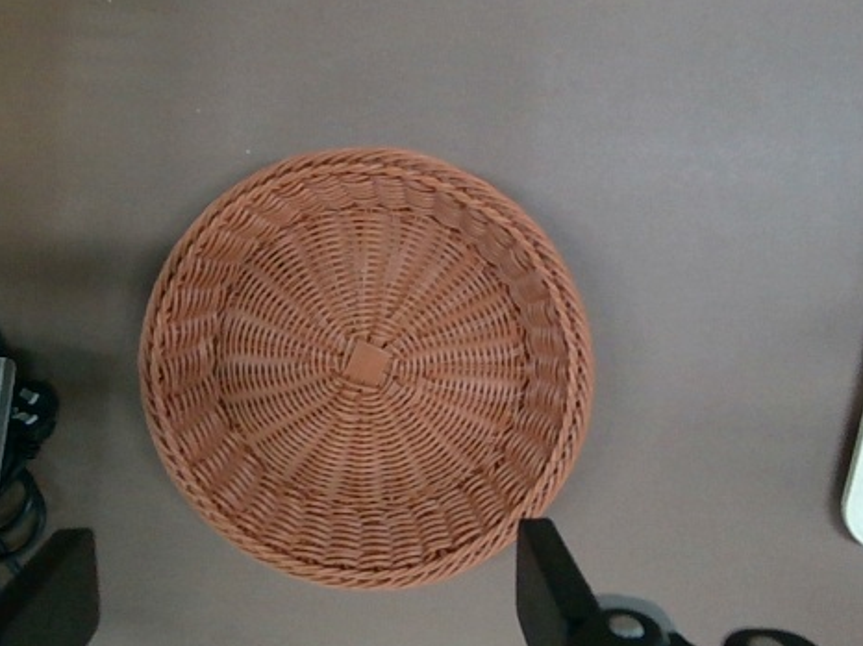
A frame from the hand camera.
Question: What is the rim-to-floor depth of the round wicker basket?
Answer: 4.5 centimetres

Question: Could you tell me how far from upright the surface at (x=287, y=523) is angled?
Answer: 34 deg

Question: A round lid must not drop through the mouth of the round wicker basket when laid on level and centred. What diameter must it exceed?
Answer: 27.2 centimetres

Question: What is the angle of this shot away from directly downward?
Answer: 11 deg

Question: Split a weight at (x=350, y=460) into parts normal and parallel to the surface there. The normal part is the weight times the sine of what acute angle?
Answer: 86 deg

